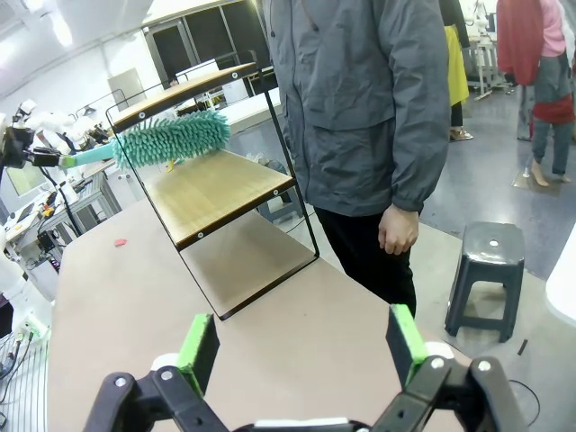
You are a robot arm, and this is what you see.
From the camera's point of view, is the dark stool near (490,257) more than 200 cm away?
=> No.
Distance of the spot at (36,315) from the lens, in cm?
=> About 79.2 cm.
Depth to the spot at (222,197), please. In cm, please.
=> The depth is 50.9 cm.
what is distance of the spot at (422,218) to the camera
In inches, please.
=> The camera is 75.5 in from the spot at (422,218).
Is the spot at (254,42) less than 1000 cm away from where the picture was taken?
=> Yes.
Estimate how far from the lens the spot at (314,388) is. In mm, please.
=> 366 mm.
